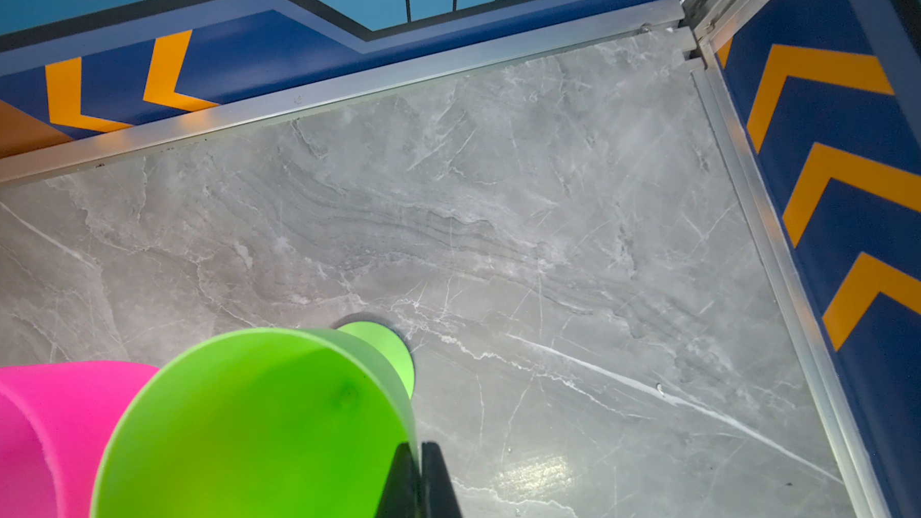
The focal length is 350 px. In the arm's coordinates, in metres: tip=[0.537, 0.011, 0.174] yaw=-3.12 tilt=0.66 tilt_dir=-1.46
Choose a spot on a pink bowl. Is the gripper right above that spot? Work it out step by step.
Pink bowl: at (45, 440)
Spot straight below the gripper: (428, 381)
Error right in the picture ≈ -0.098 m
Error up in the picture ≈ 0.006 m, ignoring height (the point only appears below the landing spot because of the viewpoint)
Picture right, in the arm's axes = (cos(yaw), sin(yaw)) = (cos(-3.12), sin(-3.12)) = (-1.000, -0.022)
Picture up, in the arm's axes = (-sin(yaw), cos(yaw)) = (0.022, -1.000)
Move = error right × picture right + error up × picture up = -0.098 × (-1.000, -0.022) + 0.006 × (0.022, -1.000) = (0.098, -0.004) m
Target = tip + move = (0.537, 0.011) + (0.098, -0.004) = (0.635, 0.007) m
Length of the move = √(0.098² + (-0.004)²) = 0.098 m
Lined up (within 0.02 m)? 0.098 ≥ 0.02, so no
